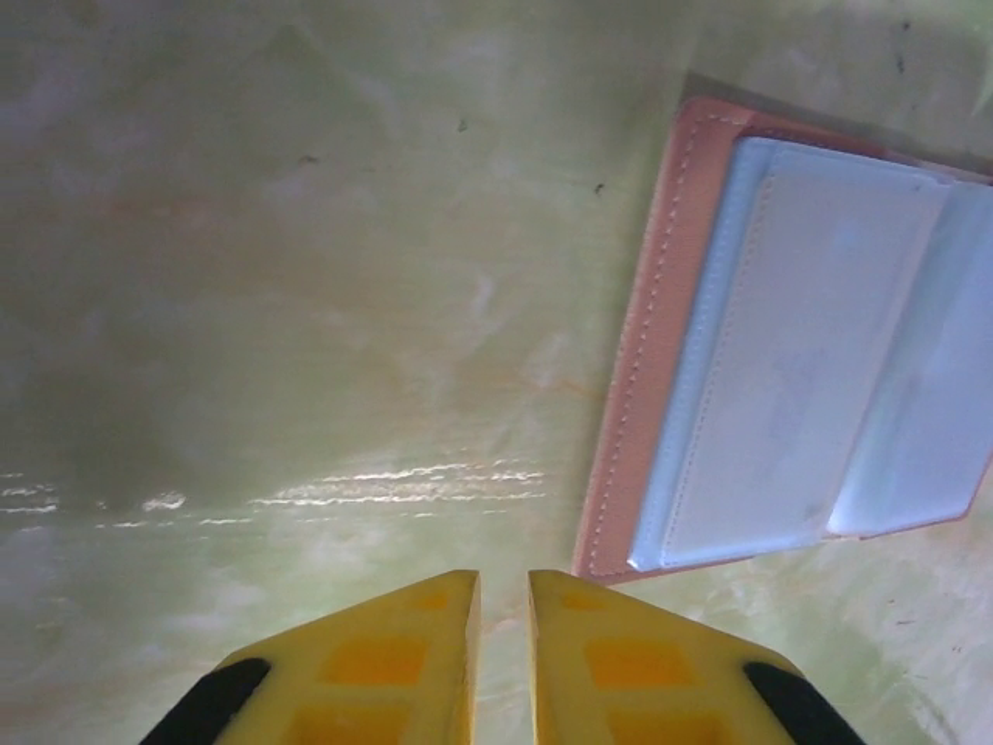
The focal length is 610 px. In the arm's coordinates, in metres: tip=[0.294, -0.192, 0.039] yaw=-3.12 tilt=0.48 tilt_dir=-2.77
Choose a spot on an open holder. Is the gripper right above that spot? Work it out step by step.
Open holder: pixel (776, 405)
Going straight down, the gripper lands at: (441, 479)
Error right in the image: about 0.074 m
Error up in the image: about 0.007 m
Image right, in the arm's axes = (cos(yaw), sin(yaw)) = (cos(-3.12), sin(-3.12)) = (-1.000, -0.022)
Image up, in the arm's axes = (-sin(yaw), cos(yaw)) = (0.022, -1.000)
Move = error right * image right + error up * image up = 0.074 * (-1.000, -0.022) + 0.007 * (0.022, -1.000) = (-0.074, -0.009) m
Goal = tip + move = (0.294, -0.192) + (-0.074, -0.009) = (0.220, -0.201) m
Distance to move = sqrt((-0.074)^2 + (-0.009)^2) = 0.075 m
Lined up (within 0.02 m)? 0.075 >= 0.02, so no
